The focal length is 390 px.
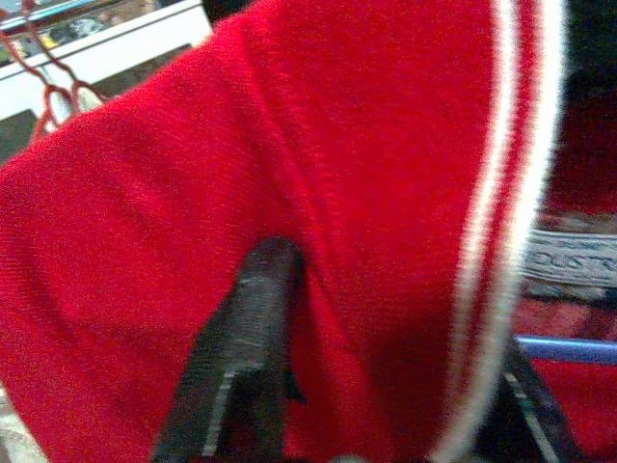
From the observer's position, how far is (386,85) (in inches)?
2.87

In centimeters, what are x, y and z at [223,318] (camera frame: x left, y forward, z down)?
(1.6, 7.0, 1.6)

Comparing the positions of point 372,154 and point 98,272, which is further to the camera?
point 98,272

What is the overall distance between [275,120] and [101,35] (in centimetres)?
91.6

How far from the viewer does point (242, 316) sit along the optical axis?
0.227 feet

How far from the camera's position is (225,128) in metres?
0.09

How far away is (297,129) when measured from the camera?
83 mm

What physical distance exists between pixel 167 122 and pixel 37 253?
5.5cm

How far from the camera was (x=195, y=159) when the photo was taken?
0.311 ft

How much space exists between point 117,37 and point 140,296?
2.949 ft

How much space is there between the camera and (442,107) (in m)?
0.07

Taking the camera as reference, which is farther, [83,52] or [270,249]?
[83,52]

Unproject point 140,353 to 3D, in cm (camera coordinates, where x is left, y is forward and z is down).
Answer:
(4.9, 11.2, 3.5)

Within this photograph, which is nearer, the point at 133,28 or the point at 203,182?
the point at 203,182

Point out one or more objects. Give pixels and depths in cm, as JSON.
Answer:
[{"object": "red knitted garment", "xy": [318, 193], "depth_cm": 8.7}]

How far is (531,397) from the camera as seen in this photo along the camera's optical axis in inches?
2.56

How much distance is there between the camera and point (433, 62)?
67 millimetres
